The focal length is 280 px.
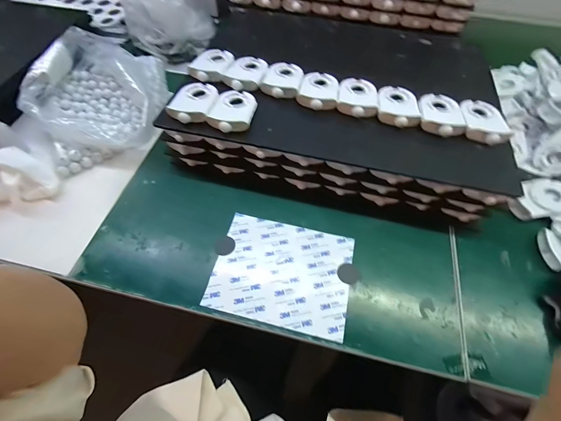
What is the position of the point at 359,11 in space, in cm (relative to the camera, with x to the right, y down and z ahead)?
(16.2, -40.6, 57.2)

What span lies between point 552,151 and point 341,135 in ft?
1.164

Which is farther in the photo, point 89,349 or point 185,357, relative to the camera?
point 185,357

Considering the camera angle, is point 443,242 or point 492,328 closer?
point 492,328

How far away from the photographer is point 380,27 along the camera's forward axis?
0.563m

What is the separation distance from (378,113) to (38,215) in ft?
1.696

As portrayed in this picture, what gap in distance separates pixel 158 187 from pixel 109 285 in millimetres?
162

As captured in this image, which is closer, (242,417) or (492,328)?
(492,328)

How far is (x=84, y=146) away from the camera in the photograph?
0.453m

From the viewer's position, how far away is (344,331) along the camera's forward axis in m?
0.330

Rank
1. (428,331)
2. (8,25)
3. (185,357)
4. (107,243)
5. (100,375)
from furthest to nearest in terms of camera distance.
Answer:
(8,25), (185,357), (100,375), (107,243), (428,331)

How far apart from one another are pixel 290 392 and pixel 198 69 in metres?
0.607

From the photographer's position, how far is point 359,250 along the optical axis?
0.386 m

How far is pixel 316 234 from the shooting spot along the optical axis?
0.398 m

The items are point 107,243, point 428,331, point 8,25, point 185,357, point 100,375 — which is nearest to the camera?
point 428,331

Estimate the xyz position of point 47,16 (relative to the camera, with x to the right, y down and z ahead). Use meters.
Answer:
(-0.510, -0.425, 0.612)

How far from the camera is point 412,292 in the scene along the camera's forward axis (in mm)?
357

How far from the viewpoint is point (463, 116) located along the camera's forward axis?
0.398m

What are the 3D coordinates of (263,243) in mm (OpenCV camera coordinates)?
(-24, 46, 389)

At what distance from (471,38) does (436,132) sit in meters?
1.566

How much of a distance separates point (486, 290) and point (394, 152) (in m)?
0.217

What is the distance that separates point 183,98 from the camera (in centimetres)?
41.6

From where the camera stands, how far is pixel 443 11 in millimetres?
533
